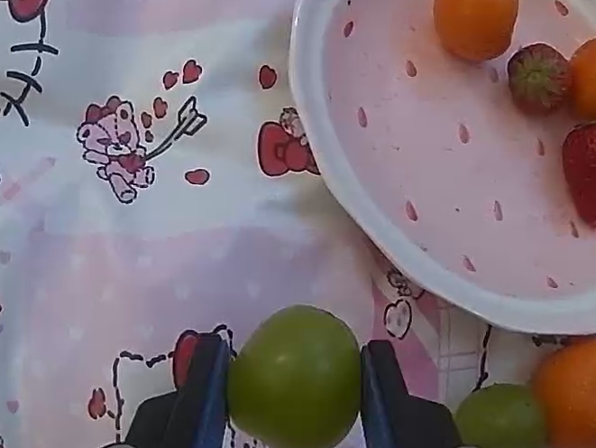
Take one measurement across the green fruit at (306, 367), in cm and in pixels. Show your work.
Actual span ≈ 3.1 cm
Edges: (265, 443), (335, 316)
Apparent span = √((335 − 265)² + (443 − 316)²) = 145 px
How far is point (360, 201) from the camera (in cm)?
18.3
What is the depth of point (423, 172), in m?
0.219
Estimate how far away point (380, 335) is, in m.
0.185
